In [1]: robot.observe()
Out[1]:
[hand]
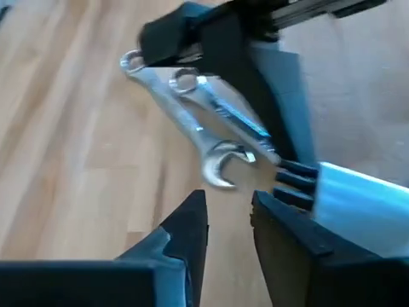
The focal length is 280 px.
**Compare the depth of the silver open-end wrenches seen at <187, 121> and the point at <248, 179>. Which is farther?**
The silver open-end wrenches seen at <187, 121> is farther.

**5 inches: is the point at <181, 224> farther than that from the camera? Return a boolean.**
false

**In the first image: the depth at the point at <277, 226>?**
The point at <277, 226> sits about 3.0 inches away.

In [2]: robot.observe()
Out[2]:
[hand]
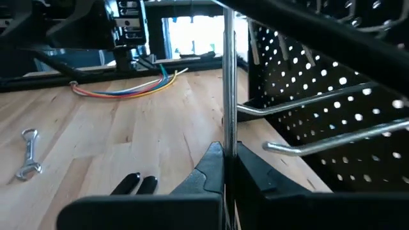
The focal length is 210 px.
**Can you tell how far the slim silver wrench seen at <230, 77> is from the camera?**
3.3 inches, roughly.

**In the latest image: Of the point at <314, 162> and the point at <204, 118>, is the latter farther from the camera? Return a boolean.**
true

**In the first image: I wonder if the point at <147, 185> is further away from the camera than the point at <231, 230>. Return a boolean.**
true

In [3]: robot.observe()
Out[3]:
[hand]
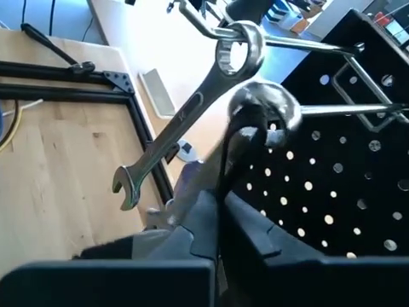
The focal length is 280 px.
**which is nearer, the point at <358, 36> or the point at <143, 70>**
That's the point at <358, 36>.

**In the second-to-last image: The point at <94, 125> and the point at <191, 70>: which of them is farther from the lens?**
The point at <191, 70>.

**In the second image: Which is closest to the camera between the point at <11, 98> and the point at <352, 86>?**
The point at <352, 86> is closer.

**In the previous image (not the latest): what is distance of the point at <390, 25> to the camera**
5.5 inches from the camera.

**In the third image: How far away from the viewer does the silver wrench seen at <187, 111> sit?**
Maybe 5.2 inches.

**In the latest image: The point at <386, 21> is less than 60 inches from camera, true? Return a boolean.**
false

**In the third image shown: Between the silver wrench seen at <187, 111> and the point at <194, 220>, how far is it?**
Best guess: 2.7 inches.

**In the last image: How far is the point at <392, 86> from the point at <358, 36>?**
approx 1.3 inches

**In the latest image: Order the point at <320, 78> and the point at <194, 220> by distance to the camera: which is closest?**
Looks like the point at <194, 220>.

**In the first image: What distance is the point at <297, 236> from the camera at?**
Depth: 2.7 inches.

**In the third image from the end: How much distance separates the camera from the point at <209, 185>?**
I'd say 6.1 inches.

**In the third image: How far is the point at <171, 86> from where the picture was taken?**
Approximately 34.5 inches.

